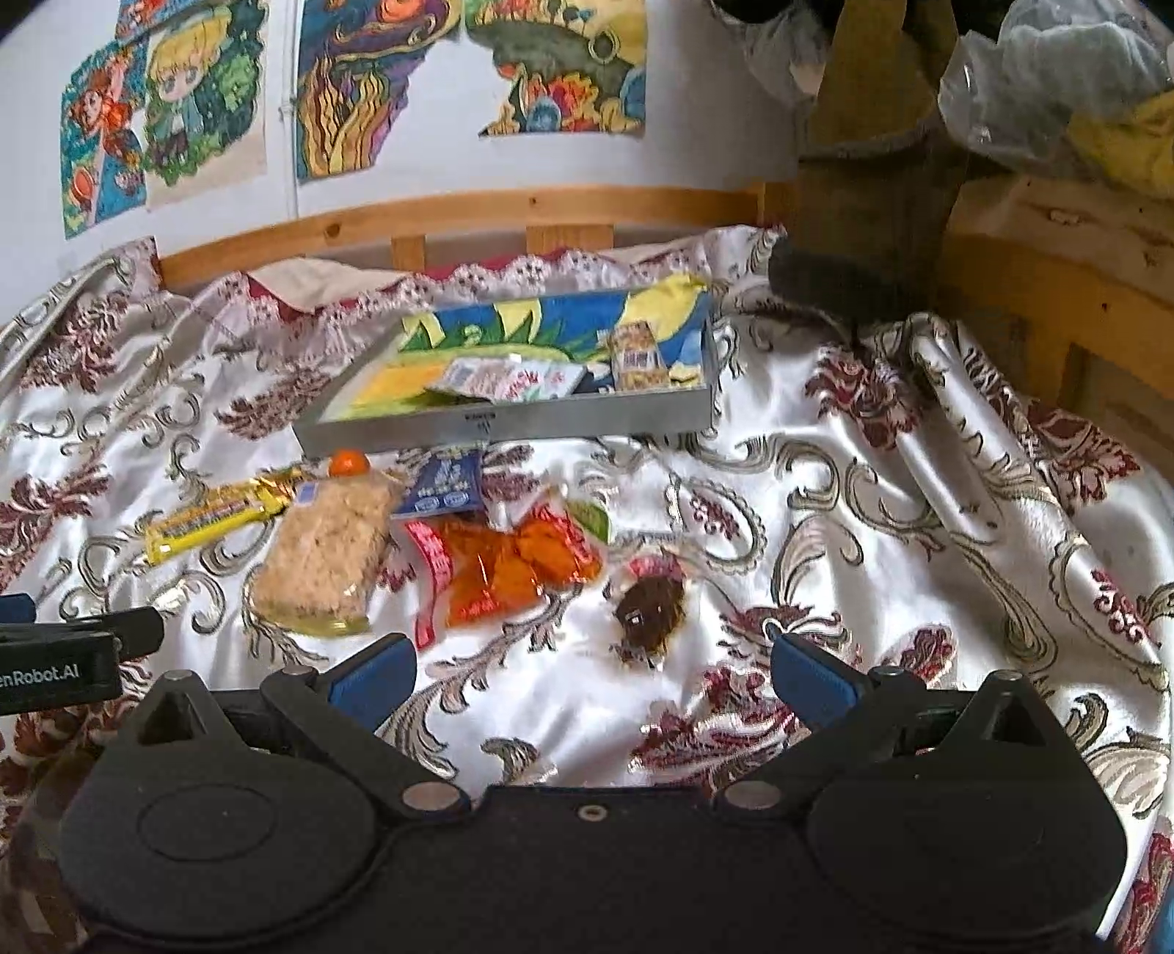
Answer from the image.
- With the blue packet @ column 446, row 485 as the goal, is the required motion of the dark brown snack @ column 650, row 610 to the left or to the right in the image?
- left
- Do you think the dark brown snack is narrow enough for the gripper fingers if they open to 1 centimeter? Return a boolean.
- false
